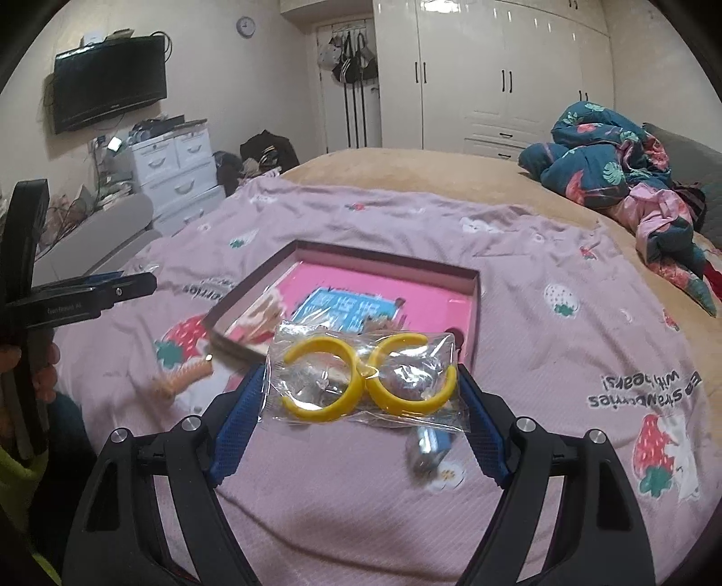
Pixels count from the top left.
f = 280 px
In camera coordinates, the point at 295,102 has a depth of 247.5cm.
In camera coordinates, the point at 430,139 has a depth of 225.0cm.
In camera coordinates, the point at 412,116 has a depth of 215.6cm.
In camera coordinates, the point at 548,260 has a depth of 42.1cm.
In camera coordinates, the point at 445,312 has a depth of 35.1cm.
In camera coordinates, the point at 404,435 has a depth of 22.1cm.
